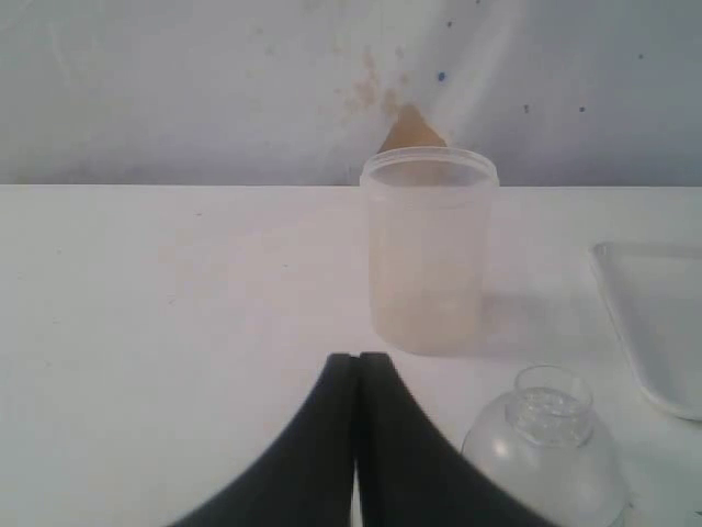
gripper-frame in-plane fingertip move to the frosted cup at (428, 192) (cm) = right: 5 / down: 2
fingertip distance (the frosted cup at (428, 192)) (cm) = 24
